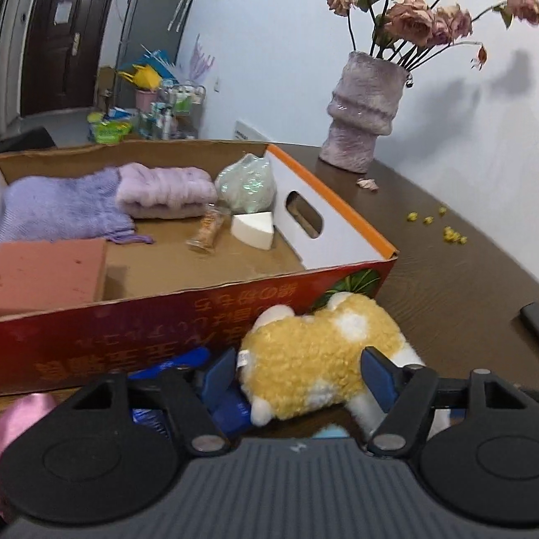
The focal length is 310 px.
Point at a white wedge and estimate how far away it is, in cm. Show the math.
Location: (254, 228)
Edges: (231, 234), (274, 230)
Apparent size = √((274 - 231)² + (234 - 230)²) = 43 px
Actual size ≈ 4.2 cm
Distance = focal length × actual size / apparent size = 310 × 4.2 / 43 = 30.3 cm
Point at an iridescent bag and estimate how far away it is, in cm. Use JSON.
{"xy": [248, 185], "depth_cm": 28.9}
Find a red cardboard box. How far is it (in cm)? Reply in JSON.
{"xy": [136, 336], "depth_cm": 13.2}
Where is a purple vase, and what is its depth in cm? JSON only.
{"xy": [362, 112], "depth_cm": 50.1}
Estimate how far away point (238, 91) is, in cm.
132.5
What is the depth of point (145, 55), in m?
1.738
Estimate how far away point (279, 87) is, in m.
1.072
